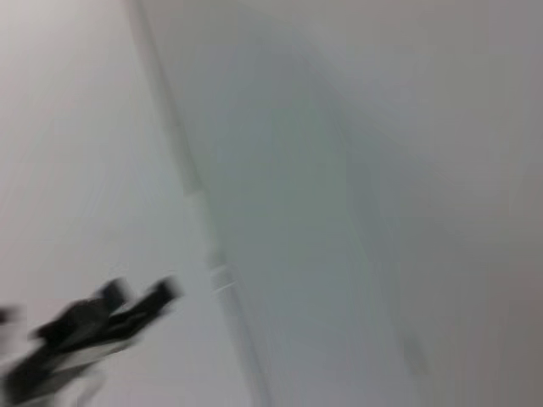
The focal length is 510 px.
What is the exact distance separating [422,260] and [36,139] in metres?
0.579

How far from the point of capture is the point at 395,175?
51.6 centimetres

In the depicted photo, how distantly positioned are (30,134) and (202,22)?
0.989ft

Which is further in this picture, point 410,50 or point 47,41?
point 47,41

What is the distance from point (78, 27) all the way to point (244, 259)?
1.480 ft

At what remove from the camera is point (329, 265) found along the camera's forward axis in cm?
65.1

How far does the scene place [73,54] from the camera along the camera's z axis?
2.655ft

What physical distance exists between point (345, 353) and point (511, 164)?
0.364 metres

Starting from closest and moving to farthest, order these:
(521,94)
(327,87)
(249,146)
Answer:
1. (521,94)
2. (327,87)
3. (249,146)

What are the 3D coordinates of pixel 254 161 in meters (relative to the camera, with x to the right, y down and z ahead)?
(-0.032, -0.061, 0.717)

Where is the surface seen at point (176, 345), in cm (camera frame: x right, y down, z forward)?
(-16.3, 22.9, 83.8)

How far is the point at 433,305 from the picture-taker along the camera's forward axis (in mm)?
528

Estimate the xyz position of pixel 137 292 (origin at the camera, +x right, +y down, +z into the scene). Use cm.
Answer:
(-22.0, 13.8, 81.3)

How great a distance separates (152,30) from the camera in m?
0.837

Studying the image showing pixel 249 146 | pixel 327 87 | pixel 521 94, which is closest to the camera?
pixel 521 94

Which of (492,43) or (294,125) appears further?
(294,125)

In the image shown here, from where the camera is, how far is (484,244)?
458 millimetres

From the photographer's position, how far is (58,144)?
781mm

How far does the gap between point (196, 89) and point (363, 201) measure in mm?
354

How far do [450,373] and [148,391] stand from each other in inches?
18.84

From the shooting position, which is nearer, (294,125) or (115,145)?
(294,125)

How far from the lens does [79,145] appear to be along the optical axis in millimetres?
798

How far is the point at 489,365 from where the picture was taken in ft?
1.620
